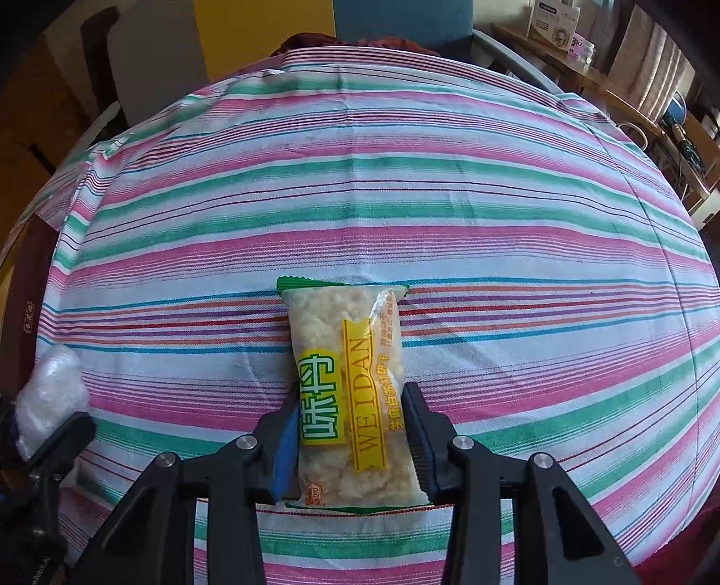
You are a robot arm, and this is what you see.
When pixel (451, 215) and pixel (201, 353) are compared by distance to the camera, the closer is pixel (201, 353).
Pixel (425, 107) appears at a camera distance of 0.21 m.
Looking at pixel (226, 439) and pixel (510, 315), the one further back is pixel (510, 315).
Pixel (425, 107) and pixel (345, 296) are 0.21 m apart.
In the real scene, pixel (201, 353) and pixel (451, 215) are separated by 0.16 m, point to point.
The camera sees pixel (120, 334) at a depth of 0.13 m.
